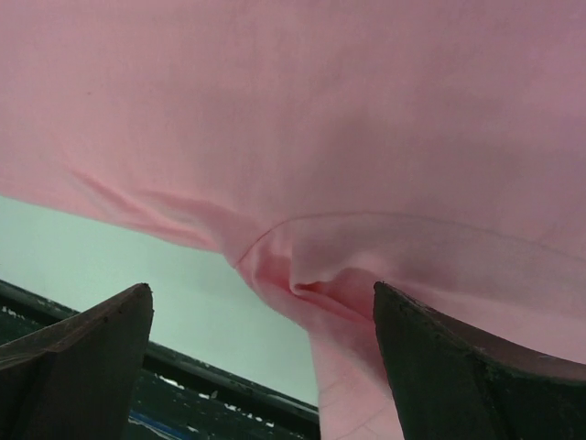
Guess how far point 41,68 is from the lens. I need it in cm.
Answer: About 16.0 cm.
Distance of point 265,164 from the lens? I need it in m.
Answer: About 0.153 m.
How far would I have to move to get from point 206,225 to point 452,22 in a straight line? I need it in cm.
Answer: About 12.0 cm.
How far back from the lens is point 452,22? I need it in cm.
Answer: About 11.4 cm.
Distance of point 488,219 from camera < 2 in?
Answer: No.
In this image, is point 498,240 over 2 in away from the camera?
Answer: Yes.
